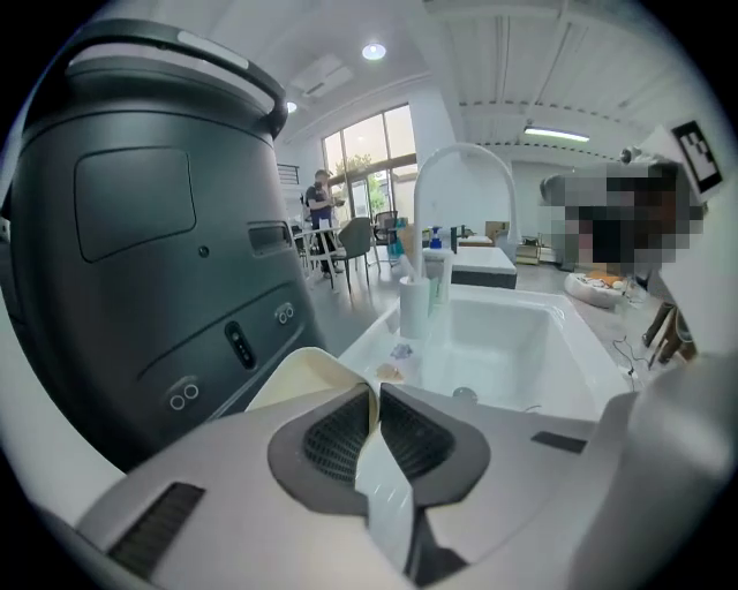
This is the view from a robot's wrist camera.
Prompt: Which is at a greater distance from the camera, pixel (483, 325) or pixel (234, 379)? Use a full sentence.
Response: Looking at pixel (483, 325) and pixel (234, 379), the one further back is pixel (483, 325).

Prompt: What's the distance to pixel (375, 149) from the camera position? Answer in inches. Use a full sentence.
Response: Relative to the camera, pixel (375, 149) sits at a depth of 164.5in.

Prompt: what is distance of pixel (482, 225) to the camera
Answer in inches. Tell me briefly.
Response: The depth at pixel (482, 225) is 148.4in.

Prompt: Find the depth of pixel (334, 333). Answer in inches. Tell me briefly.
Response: Measured from the camera, pixel (334, 333) is 56.0in away.

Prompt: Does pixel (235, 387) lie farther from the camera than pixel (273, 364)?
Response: nope

